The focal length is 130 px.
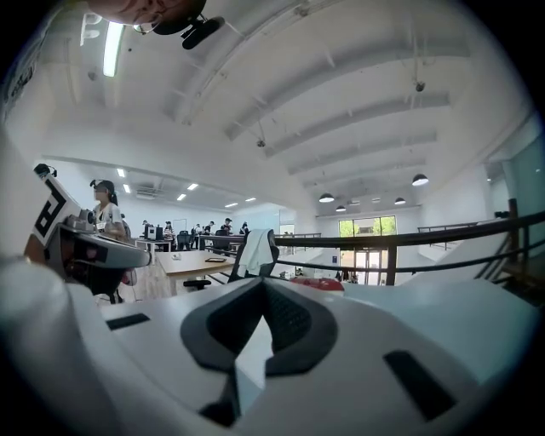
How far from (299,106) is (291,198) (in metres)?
3.360

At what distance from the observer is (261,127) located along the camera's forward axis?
2.734 metres

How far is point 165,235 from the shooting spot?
4327 mm

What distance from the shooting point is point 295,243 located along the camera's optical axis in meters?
1.074

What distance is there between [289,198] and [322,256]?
3.567 m

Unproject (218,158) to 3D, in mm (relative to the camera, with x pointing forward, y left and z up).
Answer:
(2929, 1235, 1443)

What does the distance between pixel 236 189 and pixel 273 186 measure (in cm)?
154.4

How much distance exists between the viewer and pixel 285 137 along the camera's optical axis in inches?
130.65

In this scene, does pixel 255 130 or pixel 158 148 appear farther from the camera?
pixel 255 130

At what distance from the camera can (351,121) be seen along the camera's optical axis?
2353mm

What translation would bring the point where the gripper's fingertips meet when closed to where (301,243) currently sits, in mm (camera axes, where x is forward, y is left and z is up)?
(930, -288, -167)

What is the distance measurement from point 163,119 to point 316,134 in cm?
365.1

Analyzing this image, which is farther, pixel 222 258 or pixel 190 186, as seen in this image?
pixel 190 186

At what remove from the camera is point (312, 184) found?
5.518 meters

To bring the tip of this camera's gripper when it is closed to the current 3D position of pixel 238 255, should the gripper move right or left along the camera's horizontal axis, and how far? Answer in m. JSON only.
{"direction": "left", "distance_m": 0.273}

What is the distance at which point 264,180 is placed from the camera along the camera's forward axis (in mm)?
4104

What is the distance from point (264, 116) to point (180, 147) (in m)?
1.898

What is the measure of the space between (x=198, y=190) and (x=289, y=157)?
3.937 meters

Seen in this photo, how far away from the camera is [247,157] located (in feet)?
11.808

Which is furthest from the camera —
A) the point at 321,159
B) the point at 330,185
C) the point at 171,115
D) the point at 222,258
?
the point at 330,185

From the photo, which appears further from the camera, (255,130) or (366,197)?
(366,197)

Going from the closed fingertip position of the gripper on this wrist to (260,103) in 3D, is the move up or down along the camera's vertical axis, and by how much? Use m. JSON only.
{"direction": "up", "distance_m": 2.389}

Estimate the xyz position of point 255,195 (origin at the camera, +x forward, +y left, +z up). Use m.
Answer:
(3.819, 0.368, 0.640)

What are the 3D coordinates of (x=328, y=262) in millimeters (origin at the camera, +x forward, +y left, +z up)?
(6115, -3129, -2397)

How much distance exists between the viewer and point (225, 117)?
7.982 ft

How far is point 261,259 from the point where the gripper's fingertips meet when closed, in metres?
0.880

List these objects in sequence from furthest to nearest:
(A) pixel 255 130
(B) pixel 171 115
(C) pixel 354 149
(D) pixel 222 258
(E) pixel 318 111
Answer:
(C) pixel 354 149 → (A) pixel 255 130 → (E) pixel 318 111 → (B) pixel 171 115 → (D) pixel 222 258
